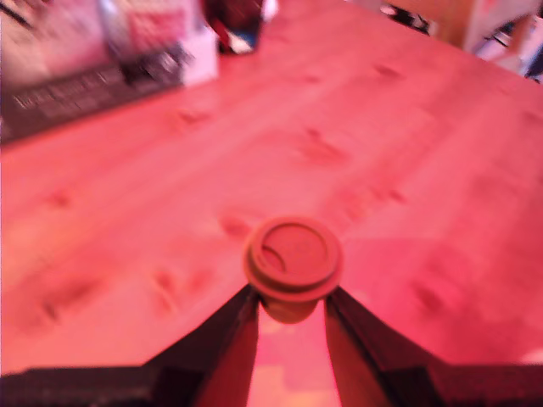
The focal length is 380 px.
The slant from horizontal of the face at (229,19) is 87°.
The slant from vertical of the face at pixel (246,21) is 5°.
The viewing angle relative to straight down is 42°.
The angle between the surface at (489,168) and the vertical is 90°.
